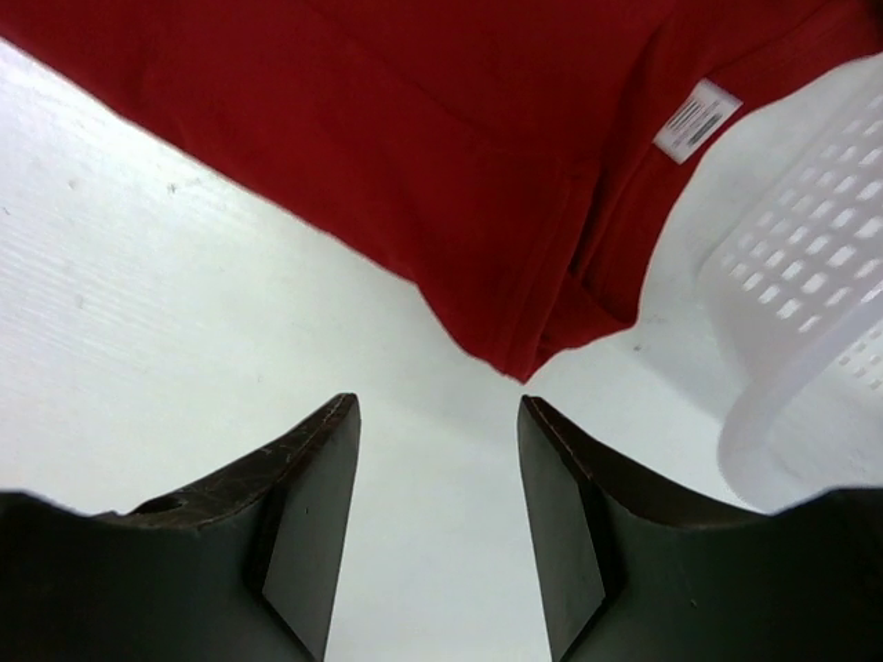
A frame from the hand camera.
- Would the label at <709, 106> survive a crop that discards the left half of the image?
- yes
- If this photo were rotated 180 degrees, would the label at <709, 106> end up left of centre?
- yes
